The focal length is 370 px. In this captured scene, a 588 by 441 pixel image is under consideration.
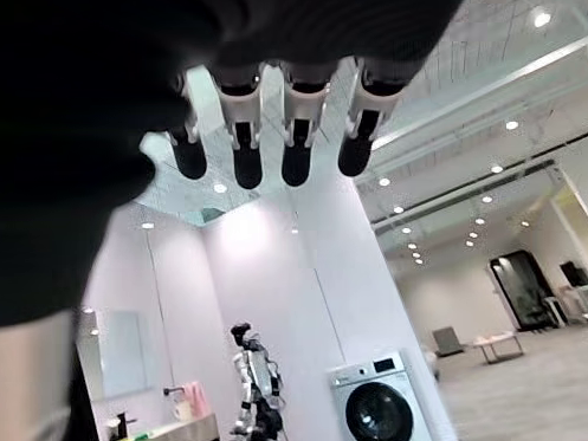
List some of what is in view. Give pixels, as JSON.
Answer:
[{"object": "washing machine", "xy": [383, 417]}]

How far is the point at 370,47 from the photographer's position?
85 mm

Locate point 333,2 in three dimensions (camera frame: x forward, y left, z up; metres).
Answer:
(0.073, -0.007, 0.041)

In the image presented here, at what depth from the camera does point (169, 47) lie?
0.062 metres

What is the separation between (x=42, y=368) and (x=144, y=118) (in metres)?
0.056

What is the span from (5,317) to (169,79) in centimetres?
5.3

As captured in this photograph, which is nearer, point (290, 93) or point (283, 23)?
point (283, 23)

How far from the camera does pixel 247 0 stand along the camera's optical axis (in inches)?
2.61

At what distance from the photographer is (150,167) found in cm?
7.3

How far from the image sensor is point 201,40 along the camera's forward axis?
6.5 cm

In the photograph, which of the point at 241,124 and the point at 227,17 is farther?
the point at 241,124

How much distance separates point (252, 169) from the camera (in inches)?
9.03

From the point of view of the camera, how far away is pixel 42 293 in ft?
0.221

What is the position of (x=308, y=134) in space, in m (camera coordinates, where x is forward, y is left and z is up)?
(0.176, -0.006, 0.040)

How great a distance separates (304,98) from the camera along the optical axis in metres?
0.142

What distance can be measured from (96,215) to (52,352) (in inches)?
1.31

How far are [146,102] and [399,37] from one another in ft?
0.180
